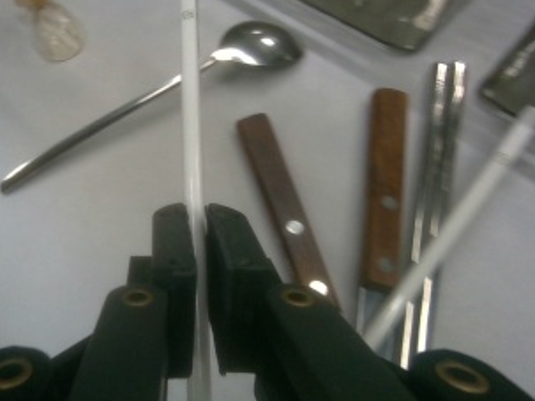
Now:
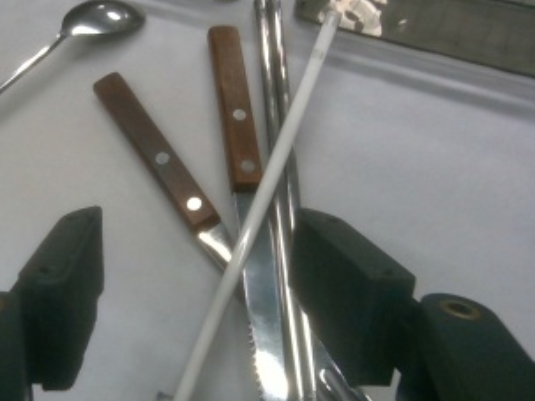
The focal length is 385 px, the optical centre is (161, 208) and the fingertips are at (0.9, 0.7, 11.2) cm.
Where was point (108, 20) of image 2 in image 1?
[264, 47]
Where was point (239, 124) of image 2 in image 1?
[386, 214]
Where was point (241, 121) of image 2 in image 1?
[389, 210]
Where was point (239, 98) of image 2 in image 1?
[392, 181]
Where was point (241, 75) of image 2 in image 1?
[400, 152]
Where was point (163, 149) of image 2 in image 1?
[297, 217]
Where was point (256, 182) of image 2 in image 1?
[391, 285]
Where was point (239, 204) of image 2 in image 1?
[366, 303]
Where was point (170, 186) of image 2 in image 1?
[296, 259]
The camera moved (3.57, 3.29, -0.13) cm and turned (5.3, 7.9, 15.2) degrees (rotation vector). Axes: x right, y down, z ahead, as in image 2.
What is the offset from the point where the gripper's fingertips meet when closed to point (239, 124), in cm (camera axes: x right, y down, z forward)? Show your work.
Match in image 1: (386, 214)
Lens distortion: small
Without the rotation = (386, 214) rotated by (-5.3, -7.9, -15.2) degrees = (319, 199)
Shift in x = 319 - 239 = 80 px
Pixels from centre = 319 - 161 = 158 px
Depth = (focal length × move right - pixels from centre × move ahead) / shift = (385 × 3.57 - 158 × (-0.13)) / 80 = (1374.45 - (-20.54)) / 80 = 1394.99 / 80 = 17.4 cm
Right of the camera = (x - centre x) × depth / focal length = (239 - 161) × 17.4 / 385 = 3.5 cm
Down from the camera = (y - centre y) × depth / focal length = (124 - 208) × 17.4 / 385 = -3.8 cm
From the fingertips = (right, down, depth) - fingertips = (3.5, -3.8, 17.4) - (0.9, 0.7, 11.2) = (2.6, -4.5, 6.2) cm
Between the fingers? no
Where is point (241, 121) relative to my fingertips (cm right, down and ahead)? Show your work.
Match in image 1: (389, 210)
Lens distortion: small
Without the rotation = (389, 210) rotated by (-5.3, -7.9, -15.2) degrees = (320, 195)
Shift in x = 320 - 241 = 79 px
Pixels from centre = 320 - 161 = 159 px
Depth = (focal length × move right - pixels from centre × move ahead) / shift = (385 × 3.57 - 159 × (-0.13)) / 79 = (1374.45 - (-20.67)) / 79 = 1395.12 / 79 = 17.7 cm
Right of the camera = (x - centre x) × depth / focal length = (241 - 161) × 17.7 / 385 = 3.7 cm
Down from the camera = (y - centre y) × depth / focal length = (121 - 208) × 17.7 / 385 = -4.0 cm
From the fingertips = (right, down, depth) - fingertips = (3.7, -4.0, 17.7) - (0.9, 0.7, 11.2) = (2.8, -4.7, 6.5) cm
Between the fingers? no
